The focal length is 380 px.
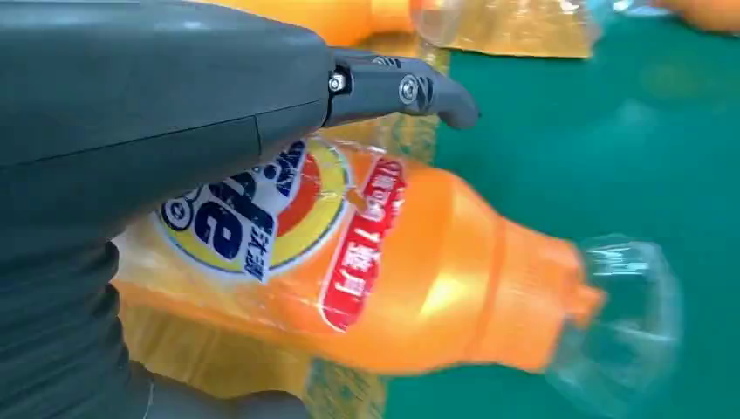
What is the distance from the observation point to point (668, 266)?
0.174 meters

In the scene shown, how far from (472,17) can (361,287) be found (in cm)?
26.1

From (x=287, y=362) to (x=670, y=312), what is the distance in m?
0.167

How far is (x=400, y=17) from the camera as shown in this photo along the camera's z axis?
0.270 m

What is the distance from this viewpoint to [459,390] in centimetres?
14.9

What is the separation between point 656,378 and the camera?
14.7 cm

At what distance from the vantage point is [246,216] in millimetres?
112

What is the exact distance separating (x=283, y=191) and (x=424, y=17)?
8.78 inches

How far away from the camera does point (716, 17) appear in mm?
277

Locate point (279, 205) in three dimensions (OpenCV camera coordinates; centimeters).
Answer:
(-2.8, -0.2, 11.1)

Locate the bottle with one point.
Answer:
[420, 271]

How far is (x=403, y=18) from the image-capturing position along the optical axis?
10.67 inches

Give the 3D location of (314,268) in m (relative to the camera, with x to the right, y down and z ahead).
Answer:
(-0.018, 0.016, 0.108)

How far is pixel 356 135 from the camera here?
0.752 feet
